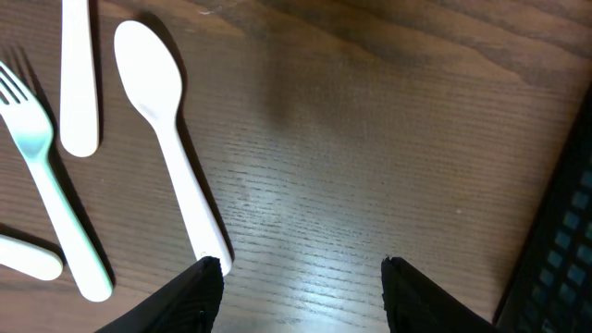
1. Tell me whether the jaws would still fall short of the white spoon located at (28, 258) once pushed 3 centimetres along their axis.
Yep.
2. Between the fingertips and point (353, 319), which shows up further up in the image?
The fingertips.
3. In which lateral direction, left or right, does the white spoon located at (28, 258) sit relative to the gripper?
Left.
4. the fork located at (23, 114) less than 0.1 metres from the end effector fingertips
Nope.
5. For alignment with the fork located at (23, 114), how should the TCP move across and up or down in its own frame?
Left: 16.2 centimetres / up: 2.3 centimetres.
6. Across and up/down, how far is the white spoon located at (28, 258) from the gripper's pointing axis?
Left: 18.1 centimetres / down: 7.1 centimetres.
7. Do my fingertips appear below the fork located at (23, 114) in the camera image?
Yep.
